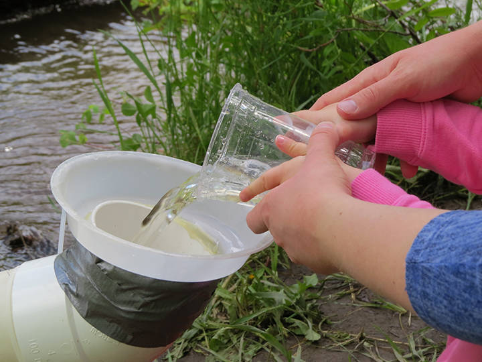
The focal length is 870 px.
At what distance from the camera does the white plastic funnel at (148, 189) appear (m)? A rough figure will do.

Approximately 0.79 metres

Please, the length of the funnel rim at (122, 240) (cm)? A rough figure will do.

Approximately 17 centimetres

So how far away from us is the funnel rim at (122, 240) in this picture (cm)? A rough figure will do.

Approximately 64 centimetres

